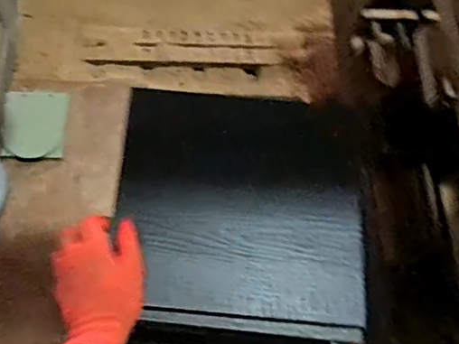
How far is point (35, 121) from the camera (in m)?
1.26
